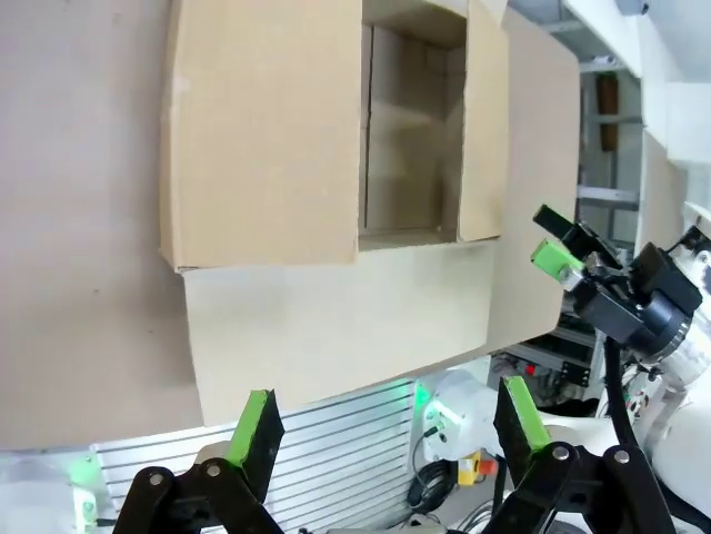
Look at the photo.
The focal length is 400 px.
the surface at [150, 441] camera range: 48.6 cm.
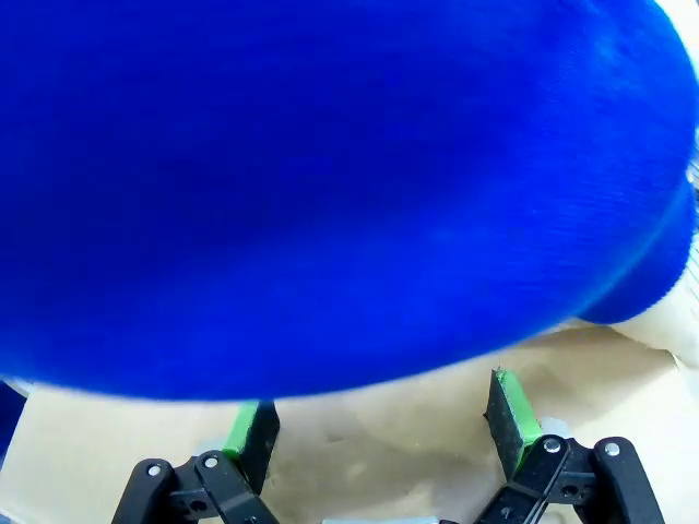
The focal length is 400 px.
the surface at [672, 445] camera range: 11.9 cm.
